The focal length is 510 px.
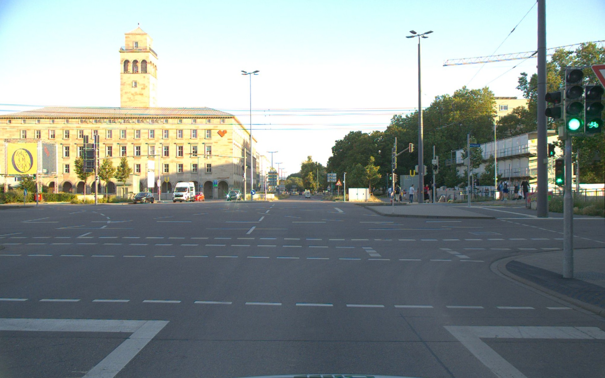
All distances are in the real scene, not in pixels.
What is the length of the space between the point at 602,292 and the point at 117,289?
25.1ft

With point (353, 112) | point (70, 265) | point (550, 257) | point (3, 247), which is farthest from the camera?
point (353, 112)

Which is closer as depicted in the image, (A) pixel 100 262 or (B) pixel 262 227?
(A) pixel 100 262

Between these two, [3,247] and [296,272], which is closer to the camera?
[296,272]

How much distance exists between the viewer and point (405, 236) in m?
16.8

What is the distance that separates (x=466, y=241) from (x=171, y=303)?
10.5m

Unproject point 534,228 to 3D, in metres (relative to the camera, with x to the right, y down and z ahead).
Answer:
(8.33, 1.49, 18.64)

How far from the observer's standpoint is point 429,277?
31.3ft

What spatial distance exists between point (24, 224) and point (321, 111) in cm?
1965

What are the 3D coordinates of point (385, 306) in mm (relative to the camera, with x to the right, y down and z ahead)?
(1095, 1611, 7158)

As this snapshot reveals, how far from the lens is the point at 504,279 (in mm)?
9425

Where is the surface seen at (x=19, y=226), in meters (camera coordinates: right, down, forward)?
(-12.28, 1.66, 21.67)

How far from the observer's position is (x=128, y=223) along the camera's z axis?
22.7m

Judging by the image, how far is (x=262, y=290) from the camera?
26.6 ft

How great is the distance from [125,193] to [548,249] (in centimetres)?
7252

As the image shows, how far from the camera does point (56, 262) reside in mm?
10972

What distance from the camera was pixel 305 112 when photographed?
35437mm

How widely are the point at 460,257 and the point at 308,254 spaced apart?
3640 mm

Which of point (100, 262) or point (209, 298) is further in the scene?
point (100, 262)

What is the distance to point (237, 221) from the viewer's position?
76.7ft

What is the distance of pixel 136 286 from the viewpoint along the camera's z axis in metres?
8.12

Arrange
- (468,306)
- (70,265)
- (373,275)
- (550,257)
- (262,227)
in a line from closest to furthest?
(468,306) < (373,275) < (70,265) < (550,257) < (262,227)

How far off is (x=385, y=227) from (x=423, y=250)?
21.0 ft
